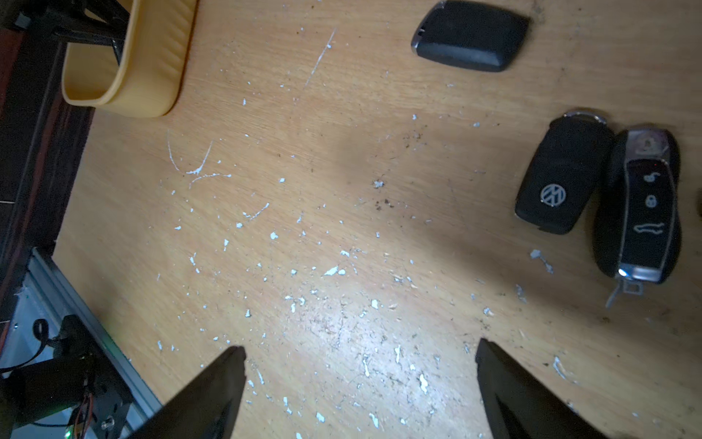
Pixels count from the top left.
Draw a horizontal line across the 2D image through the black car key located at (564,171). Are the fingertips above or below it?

Below

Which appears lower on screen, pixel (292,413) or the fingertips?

Pixel (292,413)

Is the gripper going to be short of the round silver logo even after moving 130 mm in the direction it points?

Nope

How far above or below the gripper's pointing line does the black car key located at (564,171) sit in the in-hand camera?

47 mm up

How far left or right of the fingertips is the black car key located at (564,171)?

119 mm right

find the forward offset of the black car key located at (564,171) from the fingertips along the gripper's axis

75 mm

